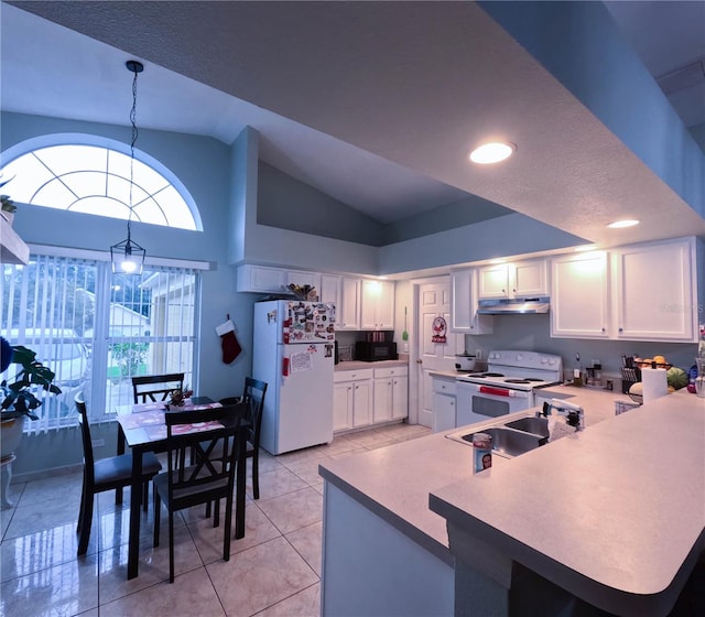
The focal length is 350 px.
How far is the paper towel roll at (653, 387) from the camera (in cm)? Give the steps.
Endpoints: (647, 367), (647, 403)
True size ≈ 22.3 cm
Size in the image = 403 - 367 = 36 px
Depth = focal length × true size / size in the image = 350 × 22.3 / 36 = 216.8 cm
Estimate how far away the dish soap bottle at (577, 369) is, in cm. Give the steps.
Endpoints: (578, 353), (578, 386)
True size ≈ 31.7 cm
Size in the image = 386 - 353 = 33 px
Depth = focal length × true size / size in the image = 350 × 31.7 / 33 = 336.2 cm
